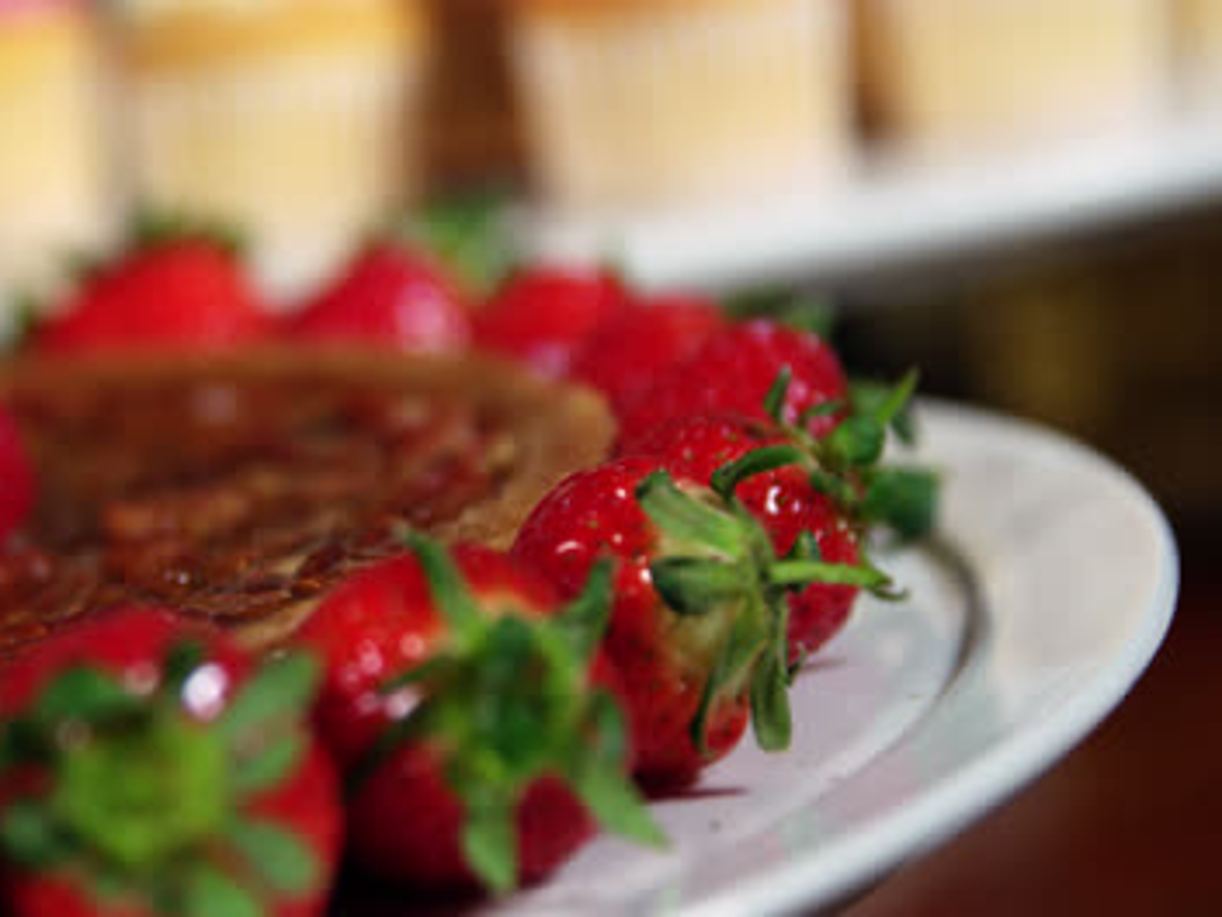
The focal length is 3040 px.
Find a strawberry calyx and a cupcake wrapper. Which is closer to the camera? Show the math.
Strawberry calyx: at (515, 713), depth ≈ 25.1 cm
Cupcake wrapper: at (275, 140), depth ≈ 64.2 cm
Compare the depths: 25.1 < 64.2
Closer: strawberry calyx
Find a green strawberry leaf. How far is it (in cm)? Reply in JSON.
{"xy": [612, 779], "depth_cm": 25.2}
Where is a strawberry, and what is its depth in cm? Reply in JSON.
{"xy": [682, 606], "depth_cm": 26.8}
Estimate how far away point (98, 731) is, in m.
0.24
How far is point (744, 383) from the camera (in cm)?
32.1
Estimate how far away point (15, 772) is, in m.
0.24
